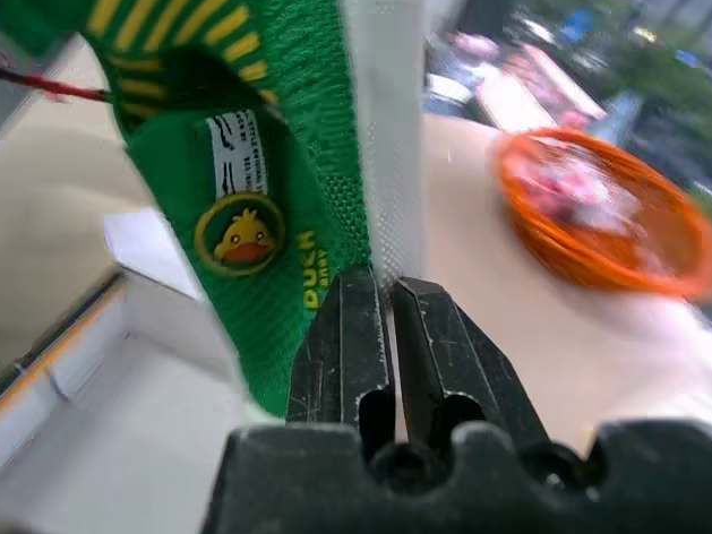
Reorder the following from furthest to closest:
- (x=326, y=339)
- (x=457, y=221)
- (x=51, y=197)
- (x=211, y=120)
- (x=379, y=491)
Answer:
(x=457, y=221) → (x=51, y=197) → (x=211, y=120) → (x=326, y=339) → (x=379, y=491)

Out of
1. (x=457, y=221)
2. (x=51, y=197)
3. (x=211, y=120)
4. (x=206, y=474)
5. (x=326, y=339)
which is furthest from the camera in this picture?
(x=457, y=221)

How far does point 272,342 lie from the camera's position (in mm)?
135

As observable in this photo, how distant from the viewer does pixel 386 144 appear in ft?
0.303

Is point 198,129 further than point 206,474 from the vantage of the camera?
No

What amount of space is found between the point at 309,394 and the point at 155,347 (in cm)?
24.3

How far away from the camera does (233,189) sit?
129mm

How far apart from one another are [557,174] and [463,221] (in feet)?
0.431

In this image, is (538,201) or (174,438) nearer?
(174,438)

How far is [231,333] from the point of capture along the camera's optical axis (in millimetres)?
138

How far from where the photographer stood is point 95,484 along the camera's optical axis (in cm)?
22.1

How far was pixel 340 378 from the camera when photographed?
0.063m

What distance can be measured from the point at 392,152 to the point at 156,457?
0.730 feet

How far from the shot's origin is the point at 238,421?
0.261 meters

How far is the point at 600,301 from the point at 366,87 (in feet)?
1.492

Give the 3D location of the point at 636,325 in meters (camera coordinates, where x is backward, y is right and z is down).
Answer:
(-0.454, 0.286, 0.059)

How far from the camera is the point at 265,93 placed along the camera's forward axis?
103 millimetres

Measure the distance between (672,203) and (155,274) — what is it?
1.702 feet

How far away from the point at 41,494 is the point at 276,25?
0.791 feet

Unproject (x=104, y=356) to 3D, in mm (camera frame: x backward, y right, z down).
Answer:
(-262, -149, 53)

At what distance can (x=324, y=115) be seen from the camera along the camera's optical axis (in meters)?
0.095

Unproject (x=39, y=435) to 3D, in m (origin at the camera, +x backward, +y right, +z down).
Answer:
(-0.227, -0.164, 0.087)

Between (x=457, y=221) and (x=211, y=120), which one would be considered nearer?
(x=211, y=120)
